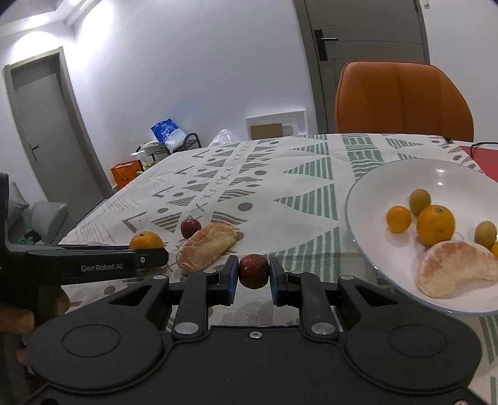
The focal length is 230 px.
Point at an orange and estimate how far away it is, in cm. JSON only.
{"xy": [398, 218], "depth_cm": 18.2}
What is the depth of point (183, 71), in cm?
161.6
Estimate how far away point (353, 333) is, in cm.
5.1
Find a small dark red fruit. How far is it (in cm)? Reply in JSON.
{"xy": [190, 225], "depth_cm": 25.7}
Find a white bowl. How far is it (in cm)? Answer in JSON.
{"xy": [453, 186], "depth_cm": 19.6}
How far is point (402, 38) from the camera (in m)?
1.00
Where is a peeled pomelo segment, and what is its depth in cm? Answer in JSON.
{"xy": [450, 263], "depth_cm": 12.7}
